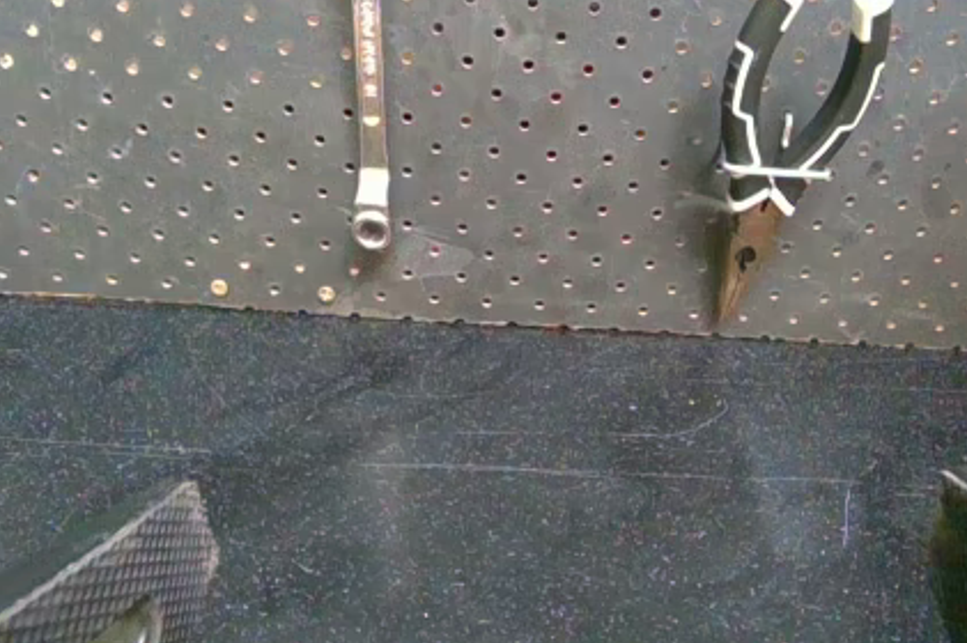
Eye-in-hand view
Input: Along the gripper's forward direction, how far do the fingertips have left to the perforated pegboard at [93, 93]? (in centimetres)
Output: The perforated pegboard at [93, 93] is 23.2 cm ahead.
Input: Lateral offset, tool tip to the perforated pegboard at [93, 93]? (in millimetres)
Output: Something like 213 mm to the left.
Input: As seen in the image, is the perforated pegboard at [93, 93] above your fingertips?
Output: Yes.
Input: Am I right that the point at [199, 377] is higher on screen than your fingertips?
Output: Yes.
